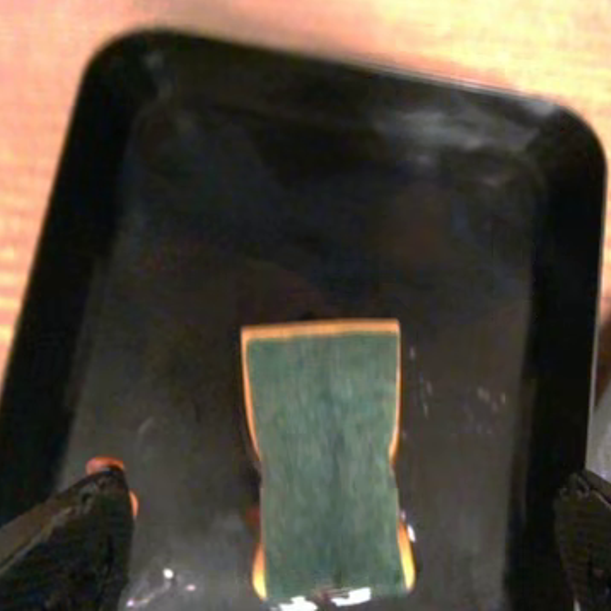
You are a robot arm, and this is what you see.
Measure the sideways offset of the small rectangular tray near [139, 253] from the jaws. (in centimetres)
Left 8.2 cm.

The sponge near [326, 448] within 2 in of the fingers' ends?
No.

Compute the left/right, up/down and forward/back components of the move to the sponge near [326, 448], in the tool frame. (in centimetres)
Left 0.6 cm, down 5.2 cm, forward 7.4 cm.

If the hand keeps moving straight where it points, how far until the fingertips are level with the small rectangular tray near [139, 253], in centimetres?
Roughly 13.6 cm.

